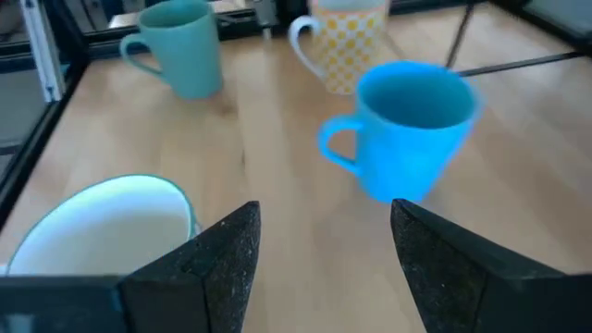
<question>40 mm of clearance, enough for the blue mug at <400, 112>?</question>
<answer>Nope</answer>
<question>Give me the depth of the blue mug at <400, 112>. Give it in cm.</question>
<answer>Approximately 27.4 cm</answer>
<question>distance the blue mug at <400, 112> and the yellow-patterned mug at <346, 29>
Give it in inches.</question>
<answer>Approximately 4.3 in</answer>
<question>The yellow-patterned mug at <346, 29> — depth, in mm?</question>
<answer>Approximately 313 mm</answer>
